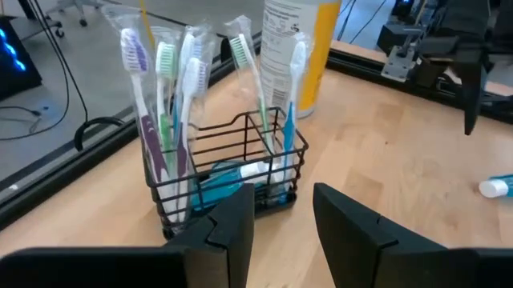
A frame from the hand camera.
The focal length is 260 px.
Q: Would pulling the toothbrush located at <244, 59> toward the white cap located at <494, 188> mean dragging it to the left in the image?
A: no
Q: Which of the toothbrush located at <244, 59> or the white cap located at <494, 188> would a right-to-left scan of the image pass over second?
A: the toothbrush
